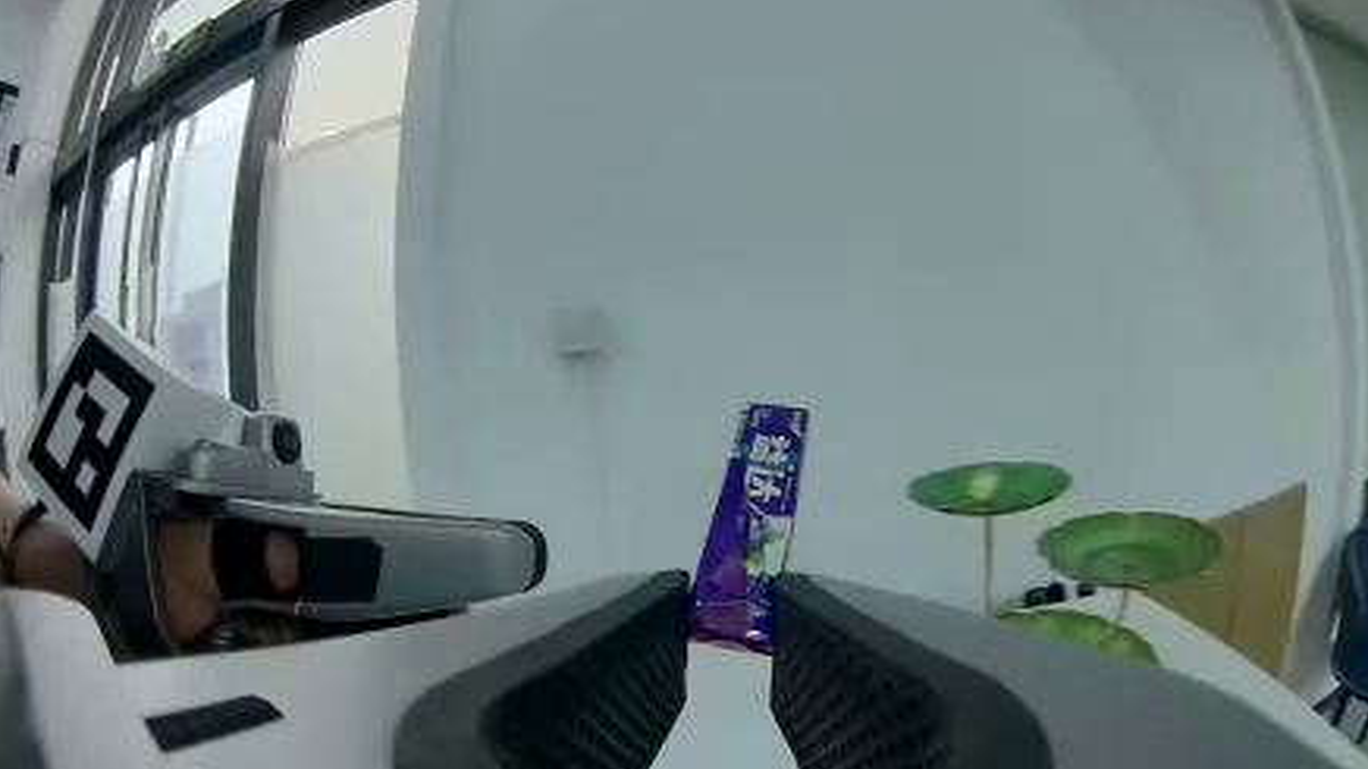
width (the packet): 0.8in
depth to the green stand: 17.2in
